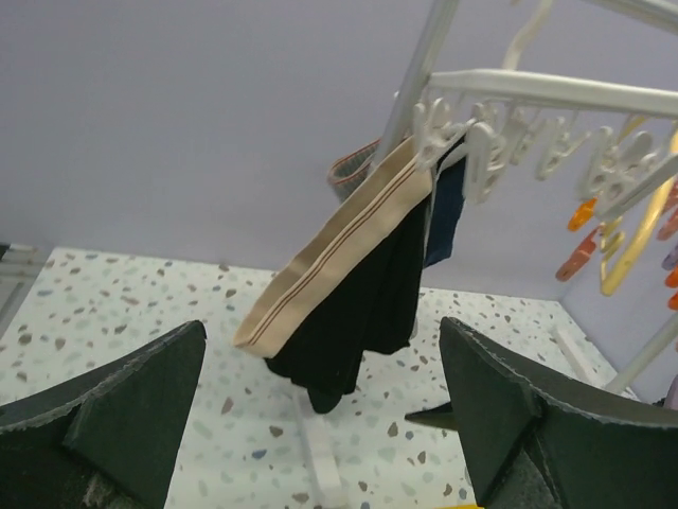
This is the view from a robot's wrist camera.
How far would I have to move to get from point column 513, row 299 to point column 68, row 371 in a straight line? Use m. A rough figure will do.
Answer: 0.89 metres.
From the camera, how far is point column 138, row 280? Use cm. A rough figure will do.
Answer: 68 centimetres.
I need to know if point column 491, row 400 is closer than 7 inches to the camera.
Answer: Yes.
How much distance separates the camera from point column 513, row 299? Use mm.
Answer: 989 millimetres.
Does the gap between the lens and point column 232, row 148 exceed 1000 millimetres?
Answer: No.
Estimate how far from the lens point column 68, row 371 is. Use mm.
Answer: 521 millimetres.
